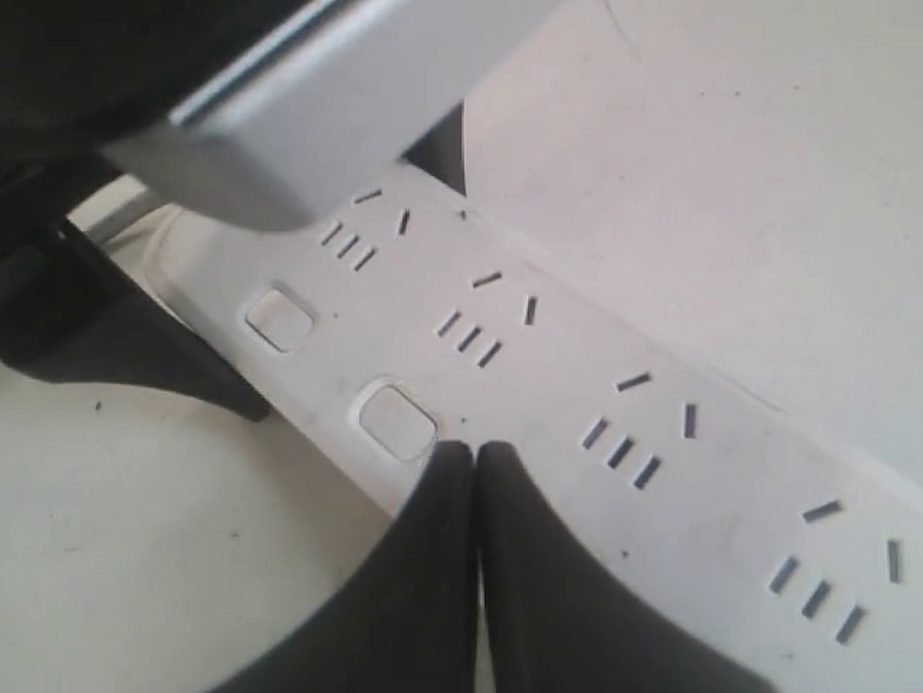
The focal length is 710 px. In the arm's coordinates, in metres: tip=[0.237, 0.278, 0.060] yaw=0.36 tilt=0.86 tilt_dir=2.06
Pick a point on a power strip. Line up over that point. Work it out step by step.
Power strip: at (579, 377)
Spot straight below the gripper: (478, 547)
Gap right in the picture ≈ 0.023 m
Gap up in the picture ≈ 0.026 m
Picture right, in the arm's axes = (cos(yaw), sin(yaw)) = (cos(0.36), sin(0.36)) = (0.936, 0.352)
Picture up, in the arm's axes = (-sin(yaw), cos(yaw)) = (-0.352, 0.936)
Move = gap right * picture right + gap up * picture up = 0.023 * (0.936, 0.352) + 0.026 * (-0.352, 0.936) = (0.012, 0.032) m
Target = tip + move = (0.237, 0.278) + (0.012, 0.032) = (0.249, 0.310) m
Distance to move = sqrt(0.012^2 + 0.032^2) = 0.034 m
Already lined up (within 0.02 m)? 0.034 >= 0.02, so no
